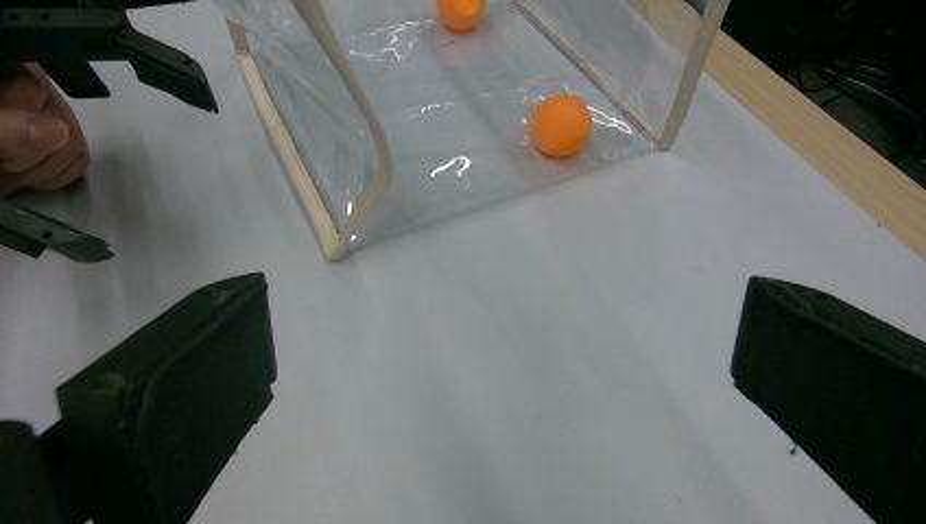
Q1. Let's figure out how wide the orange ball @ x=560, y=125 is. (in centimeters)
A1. Something like 3.8 cm.

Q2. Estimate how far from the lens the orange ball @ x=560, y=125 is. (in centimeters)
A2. The camera is 30.2 cm from the orange ball @ x=560, y=125.

